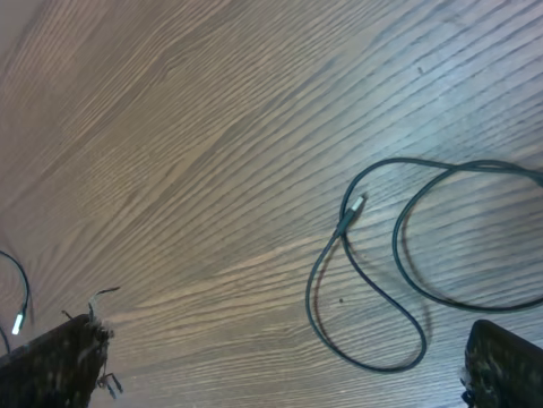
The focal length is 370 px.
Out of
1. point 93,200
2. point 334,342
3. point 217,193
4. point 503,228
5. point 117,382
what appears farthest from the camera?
point 117,382

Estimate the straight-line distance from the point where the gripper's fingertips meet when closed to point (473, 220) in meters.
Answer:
0.208

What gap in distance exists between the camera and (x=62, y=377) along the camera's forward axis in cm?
7.8

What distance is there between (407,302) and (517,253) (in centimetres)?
8.6

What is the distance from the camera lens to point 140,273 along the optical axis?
43.9 centimetres

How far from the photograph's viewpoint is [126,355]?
48.1 centimetres

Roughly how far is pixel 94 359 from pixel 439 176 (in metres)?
0.236

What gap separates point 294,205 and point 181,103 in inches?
6.09

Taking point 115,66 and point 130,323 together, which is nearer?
point 115,66

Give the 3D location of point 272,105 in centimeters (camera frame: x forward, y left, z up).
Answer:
(31.6, -0.1, 8.4)

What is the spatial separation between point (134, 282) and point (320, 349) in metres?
0.242

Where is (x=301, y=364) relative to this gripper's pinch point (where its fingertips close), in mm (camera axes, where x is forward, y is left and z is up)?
(249, -24, -116)

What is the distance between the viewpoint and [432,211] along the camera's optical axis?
0.862 ft

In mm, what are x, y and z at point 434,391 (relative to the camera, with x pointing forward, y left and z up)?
(283, -130, -149)

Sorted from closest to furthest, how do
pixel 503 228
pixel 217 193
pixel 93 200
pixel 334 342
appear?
pixel 503 228
pixel 334 342
pixel 217 193
pixel 93 200

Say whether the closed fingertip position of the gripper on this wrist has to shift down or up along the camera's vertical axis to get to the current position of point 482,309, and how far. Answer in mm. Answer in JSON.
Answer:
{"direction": "down", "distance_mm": 42}

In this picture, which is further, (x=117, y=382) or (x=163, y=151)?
(x=117, y=382)

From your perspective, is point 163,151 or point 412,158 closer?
point 412,158

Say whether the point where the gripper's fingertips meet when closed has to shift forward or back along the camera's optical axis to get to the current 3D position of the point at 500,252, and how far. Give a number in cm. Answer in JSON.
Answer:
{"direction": "forward", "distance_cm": 15.0}

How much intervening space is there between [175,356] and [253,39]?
35.2cm

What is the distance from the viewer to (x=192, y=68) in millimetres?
352

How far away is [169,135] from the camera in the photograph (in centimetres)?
38.1

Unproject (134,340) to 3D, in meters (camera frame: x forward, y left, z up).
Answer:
(0.467, 0.171, -0.170)

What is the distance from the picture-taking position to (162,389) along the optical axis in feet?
1.493

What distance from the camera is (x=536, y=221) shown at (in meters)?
0.231

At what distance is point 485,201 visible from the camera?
244 millimetres

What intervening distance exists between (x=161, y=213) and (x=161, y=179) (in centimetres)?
3.7
